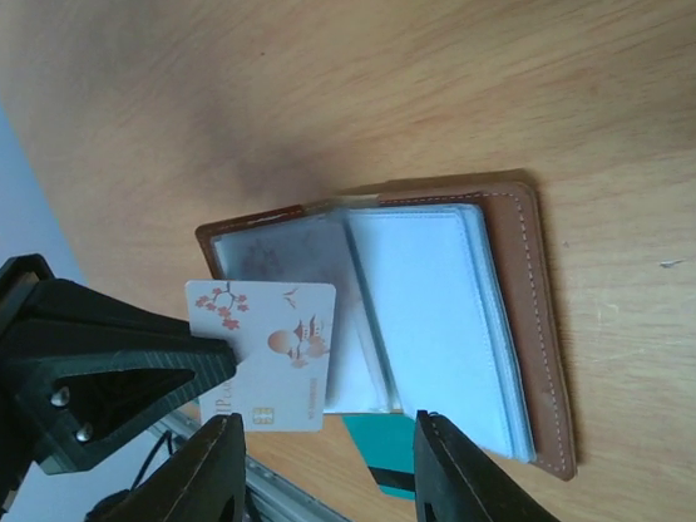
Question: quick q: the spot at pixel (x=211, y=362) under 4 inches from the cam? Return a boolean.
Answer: False

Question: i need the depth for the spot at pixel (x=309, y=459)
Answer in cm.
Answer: About 34.9 centimetres from the camera.

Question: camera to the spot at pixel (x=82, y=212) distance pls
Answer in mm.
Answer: Roughly 543 millimetres from the viewpoint.

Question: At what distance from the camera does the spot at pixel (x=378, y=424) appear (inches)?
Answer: I'd say 10.1 inches.

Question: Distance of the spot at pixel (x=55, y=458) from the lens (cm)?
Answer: 18.5 centimetres or so.

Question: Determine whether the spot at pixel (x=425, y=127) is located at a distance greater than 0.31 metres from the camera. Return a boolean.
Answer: False

